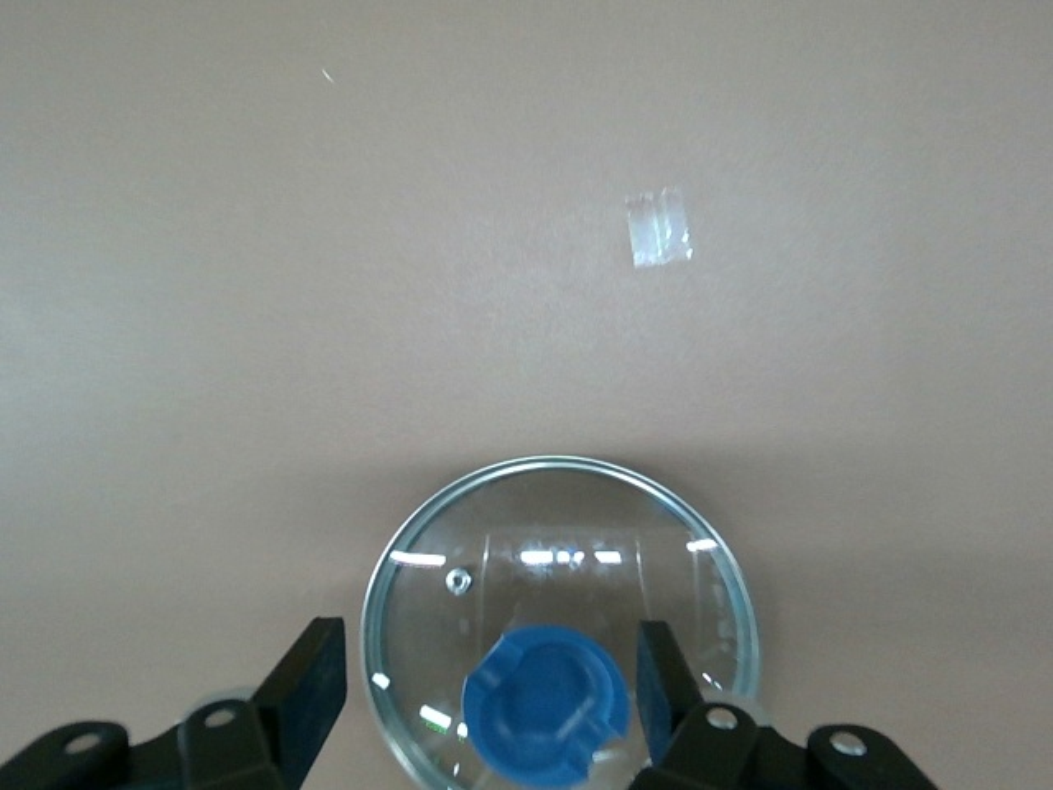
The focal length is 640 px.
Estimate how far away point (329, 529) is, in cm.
28.6
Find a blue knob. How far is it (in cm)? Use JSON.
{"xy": [547, 698], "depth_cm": 23.2}
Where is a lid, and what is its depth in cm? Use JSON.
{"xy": [510, 596], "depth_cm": 27.9}
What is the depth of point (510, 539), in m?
0.278
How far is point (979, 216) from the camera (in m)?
0.254
